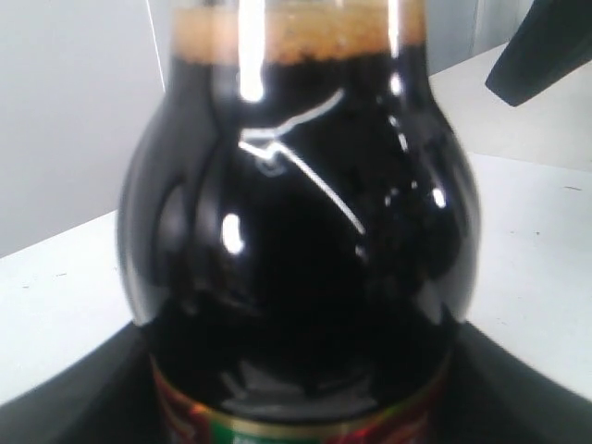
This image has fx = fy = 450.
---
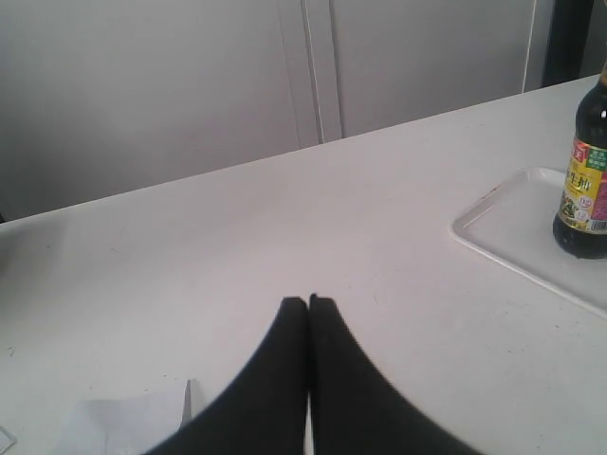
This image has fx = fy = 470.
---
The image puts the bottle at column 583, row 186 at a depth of forty-five centimetres.
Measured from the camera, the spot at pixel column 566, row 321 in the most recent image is forty-three centimetres away.
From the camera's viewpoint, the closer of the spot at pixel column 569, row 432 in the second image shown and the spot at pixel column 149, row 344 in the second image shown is the spot at pixel column 569, row 432 in the second image shown.
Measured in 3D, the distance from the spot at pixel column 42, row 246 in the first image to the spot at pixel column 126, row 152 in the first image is forty-nine centimetres.
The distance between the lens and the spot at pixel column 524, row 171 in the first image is fifty-two centimetres.
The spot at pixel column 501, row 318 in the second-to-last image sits thirty centimetres from the camera.
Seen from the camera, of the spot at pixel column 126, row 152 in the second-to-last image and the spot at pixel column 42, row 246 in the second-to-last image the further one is the spot at pixel column 126, row 152 in the second-to-last image.
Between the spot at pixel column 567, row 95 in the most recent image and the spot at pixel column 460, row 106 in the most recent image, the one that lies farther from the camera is the spot at pixel column 460, row 106 in the most recent image.
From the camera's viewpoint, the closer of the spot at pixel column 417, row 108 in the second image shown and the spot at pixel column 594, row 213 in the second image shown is the spot at pixel column 594, row 213 in the second image shown.
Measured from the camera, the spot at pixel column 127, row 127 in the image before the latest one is eighty-eight centimetres away.
